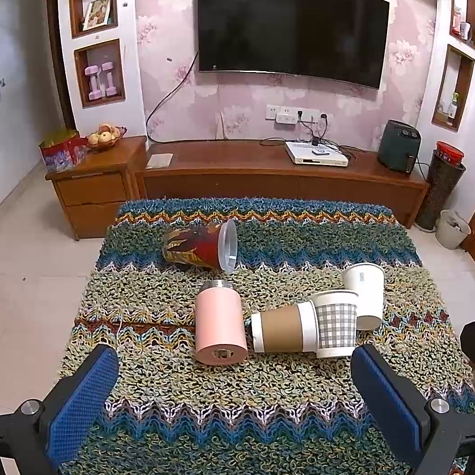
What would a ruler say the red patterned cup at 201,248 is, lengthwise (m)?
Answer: ~0.134 meters
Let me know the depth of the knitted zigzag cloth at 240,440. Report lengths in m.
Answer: ~0.291 meters
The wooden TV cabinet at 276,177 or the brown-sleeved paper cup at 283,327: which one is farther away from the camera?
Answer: The wooden TV cabinet
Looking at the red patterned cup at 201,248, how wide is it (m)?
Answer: ~0.068 meters
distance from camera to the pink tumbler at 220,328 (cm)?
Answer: ~33.0 centimeters
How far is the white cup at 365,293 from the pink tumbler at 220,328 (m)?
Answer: ~0.213 meters
